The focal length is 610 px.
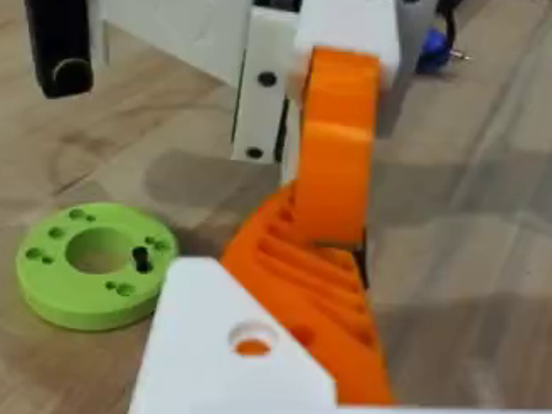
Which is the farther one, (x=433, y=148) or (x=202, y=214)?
(x=433, y=148)

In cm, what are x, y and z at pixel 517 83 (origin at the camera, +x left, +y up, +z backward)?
(-26.4, 13.5, -65.3)

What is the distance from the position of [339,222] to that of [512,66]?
1.990ft

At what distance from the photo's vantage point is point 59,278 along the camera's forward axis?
339 millimetres

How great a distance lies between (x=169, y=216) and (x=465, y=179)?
0.805ft

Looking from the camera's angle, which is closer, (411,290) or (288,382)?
(288,382)

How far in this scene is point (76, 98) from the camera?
0.510 meters

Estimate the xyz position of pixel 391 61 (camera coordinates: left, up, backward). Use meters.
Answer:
(-0.033, 0.042, -0.175)

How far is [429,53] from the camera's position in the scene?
611mm

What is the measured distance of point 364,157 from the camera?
155 mm

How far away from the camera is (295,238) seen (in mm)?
164

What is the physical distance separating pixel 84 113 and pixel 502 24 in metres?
0.553

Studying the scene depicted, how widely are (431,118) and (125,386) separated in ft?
1.241

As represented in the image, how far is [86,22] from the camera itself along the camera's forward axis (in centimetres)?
30.3

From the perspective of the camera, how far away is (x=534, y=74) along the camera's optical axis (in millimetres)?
675

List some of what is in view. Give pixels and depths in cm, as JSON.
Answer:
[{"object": "lime-green disc", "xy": [96, 266], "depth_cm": 36.9}]

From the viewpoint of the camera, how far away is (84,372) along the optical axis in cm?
31.9

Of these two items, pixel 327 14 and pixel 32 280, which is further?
pixel 32 280
